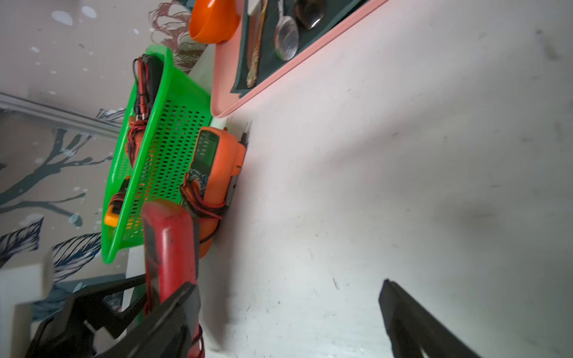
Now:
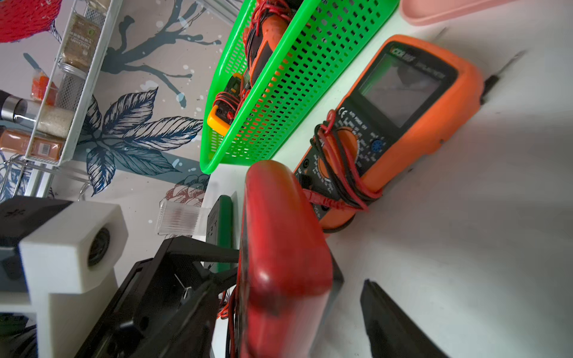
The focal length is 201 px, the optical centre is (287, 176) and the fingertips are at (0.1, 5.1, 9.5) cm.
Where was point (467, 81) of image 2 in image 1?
[223, 139]
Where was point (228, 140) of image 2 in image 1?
[122, 222]
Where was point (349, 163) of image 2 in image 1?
[196, 196]
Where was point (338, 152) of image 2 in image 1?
[191, 193]
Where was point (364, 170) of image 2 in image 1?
[203, 195]
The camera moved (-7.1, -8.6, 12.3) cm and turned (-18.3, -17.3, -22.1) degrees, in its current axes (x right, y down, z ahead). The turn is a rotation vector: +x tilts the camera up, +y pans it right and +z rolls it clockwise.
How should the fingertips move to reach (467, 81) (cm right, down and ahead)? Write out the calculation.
In image 1: (223, 139)
Lens distortion: small
Corrected for the turn = (223, 139) rotated by (18.3, 17.3, 22.1) degrees = (314, 58)
Disparity in x = 314 - 467 = -153 px
Pixels from centre = 314 - 287 = 27 px
Depth = (focal length * move right - pixels from centre * move ahead) / disparity = (201 * (-7.1) - 27 * 12.3) / (-153) = (-1427.1 - 332.1) / (-153) = -1759.2 / (-153) = 11.5 cm
Right of the camera ~ 10.3 cm
Down from the camera ~ -5.1 cm
From the fingertips = (right, down, depth) - fingertips = (10.3, -5.1, 11.5) - (0.1, 5.1, 9.5) = (10.2, -10.2, 2.0) cm
Would the fingertips close on that exact spot? no
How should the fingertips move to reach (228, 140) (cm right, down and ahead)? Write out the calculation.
In image 1: (122, 222)
Lens distortion: small, but non-square pixels can throw off triangulation
Depth by eye ~ 26.0 cm
Right of the camera ~ -7.6 cm
Down from the camera ~ -4.4 cm
From the fingertips = (right, down, depth) - fingertips = (-7.6, -4.4, 26.0) - (0.1, 5.1, 9.5) = (-7.7, -9.5, 16.5) cm
Would the fingertips close on that exact spot? no
